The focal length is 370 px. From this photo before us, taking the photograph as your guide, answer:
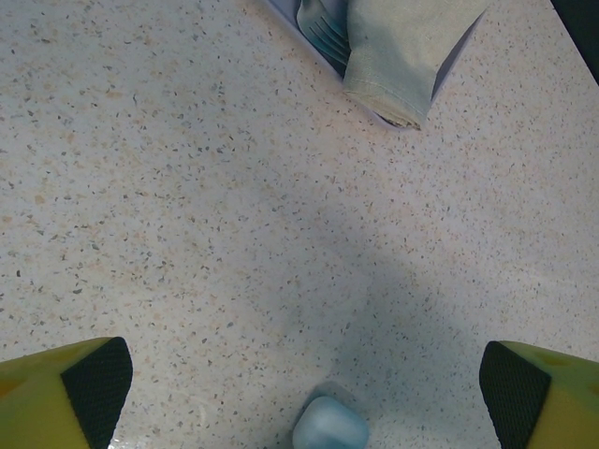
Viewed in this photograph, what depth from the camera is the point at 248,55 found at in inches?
9.36

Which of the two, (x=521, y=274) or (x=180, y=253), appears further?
(x=521, y=274)

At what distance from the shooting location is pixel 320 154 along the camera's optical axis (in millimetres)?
266

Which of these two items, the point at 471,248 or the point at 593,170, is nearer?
the point at 471,248

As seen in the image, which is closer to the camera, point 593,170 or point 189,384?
point 189,384

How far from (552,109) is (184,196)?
407 mm

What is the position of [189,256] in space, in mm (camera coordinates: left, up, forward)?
(68, -20, 227)

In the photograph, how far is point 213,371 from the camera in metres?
0.237

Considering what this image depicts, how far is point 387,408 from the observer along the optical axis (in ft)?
1.008

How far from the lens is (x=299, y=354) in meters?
0.266

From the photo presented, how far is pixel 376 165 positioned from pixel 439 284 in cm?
12.7

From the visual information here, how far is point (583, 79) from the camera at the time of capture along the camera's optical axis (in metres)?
0.423

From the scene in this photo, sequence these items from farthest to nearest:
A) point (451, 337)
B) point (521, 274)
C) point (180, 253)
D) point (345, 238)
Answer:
point (521, 274) → point (451, 337) → point (345, 238) → point (180, 253)

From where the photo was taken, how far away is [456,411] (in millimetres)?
348

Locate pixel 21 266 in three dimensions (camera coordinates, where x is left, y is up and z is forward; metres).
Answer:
(0.145, -0.022, 0.188)

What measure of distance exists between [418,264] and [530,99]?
0.737 ft

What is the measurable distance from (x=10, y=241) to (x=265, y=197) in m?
0.143

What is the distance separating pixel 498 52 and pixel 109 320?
0.403 m

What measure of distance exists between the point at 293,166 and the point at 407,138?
110 millimetres

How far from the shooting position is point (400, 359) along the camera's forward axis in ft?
1.022

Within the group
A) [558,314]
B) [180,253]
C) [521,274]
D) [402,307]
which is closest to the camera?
[180,253]

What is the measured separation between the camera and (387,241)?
11.77 inches

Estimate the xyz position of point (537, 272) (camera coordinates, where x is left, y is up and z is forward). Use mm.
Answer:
(-264, -54, 399)
